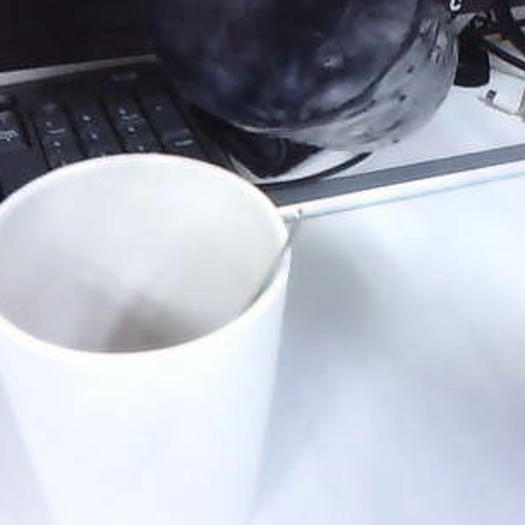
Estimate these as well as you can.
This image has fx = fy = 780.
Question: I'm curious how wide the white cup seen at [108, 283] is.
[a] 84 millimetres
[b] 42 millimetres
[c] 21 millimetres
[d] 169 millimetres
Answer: [a] 84 millimetres

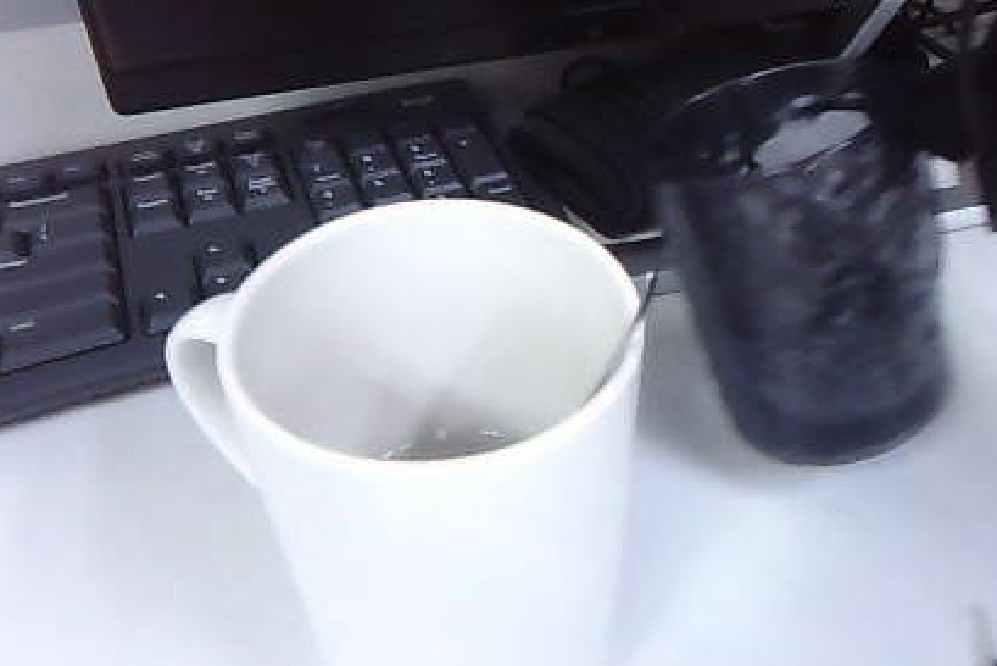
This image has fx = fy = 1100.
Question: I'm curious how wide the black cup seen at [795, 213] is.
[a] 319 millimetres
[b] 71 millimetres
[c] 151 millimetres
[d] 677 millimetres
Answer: [b] 71 millimetres

